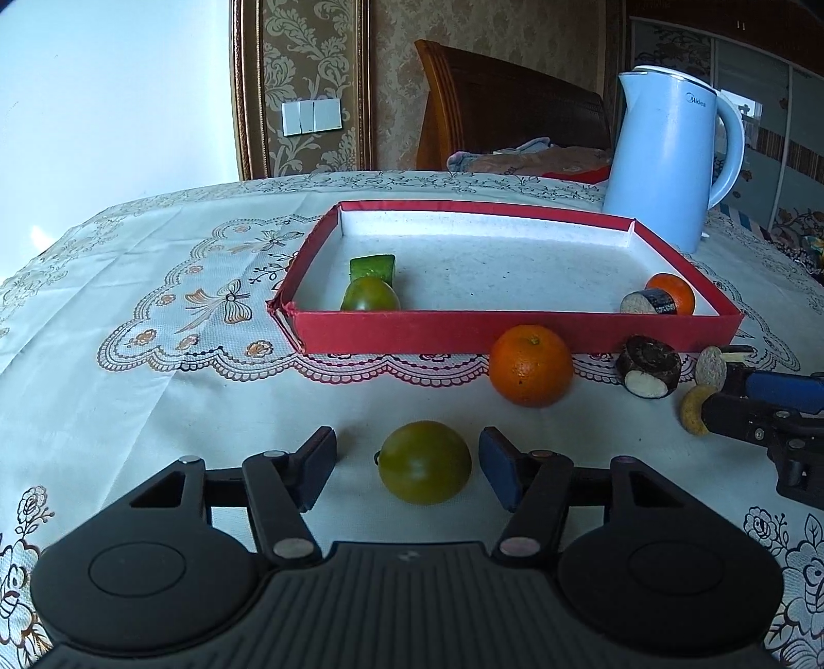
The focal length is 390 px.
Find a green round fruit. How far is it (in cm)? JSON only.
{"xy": [425, 461], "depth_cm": 13.1}
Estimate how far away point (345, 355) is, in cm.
21.7
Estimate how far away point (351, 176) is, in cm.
58.7
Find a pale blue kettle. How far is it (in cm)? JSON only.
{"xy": [659, 184], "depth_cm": 36.5}
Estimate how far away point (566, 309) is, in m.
0.26
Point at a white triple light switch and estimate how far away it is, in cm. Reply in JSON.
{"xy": [304, 117], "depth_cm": 83.9}
